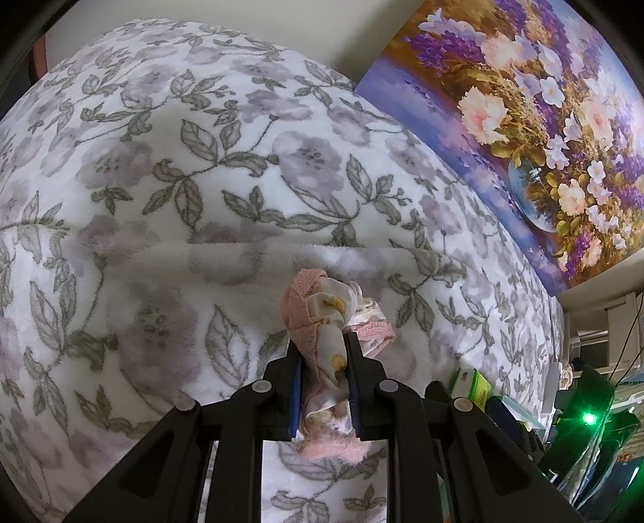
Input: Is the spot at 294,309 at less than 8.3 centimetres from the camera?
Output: no
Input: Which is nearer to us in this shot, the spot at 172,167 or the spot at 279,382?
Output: the spot at 279,382
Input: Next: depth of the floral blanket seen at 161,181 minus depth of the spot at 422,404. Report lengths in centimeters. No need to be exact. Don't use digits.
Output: eight centimetres
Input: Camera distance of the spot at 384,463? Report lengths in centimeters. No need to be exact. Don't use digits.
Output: sixteen centimetres
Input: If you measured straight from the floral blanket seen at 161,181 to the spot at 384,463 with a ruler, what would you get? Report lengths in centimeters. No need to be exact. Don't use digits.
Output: twenty-eight centimetres
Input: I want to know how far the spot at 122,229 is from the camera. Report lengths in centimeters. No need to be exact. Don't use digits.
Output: twelve centimetres
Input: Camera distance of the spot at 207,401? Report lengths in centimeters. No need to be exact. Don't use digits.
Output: twelve centimetres
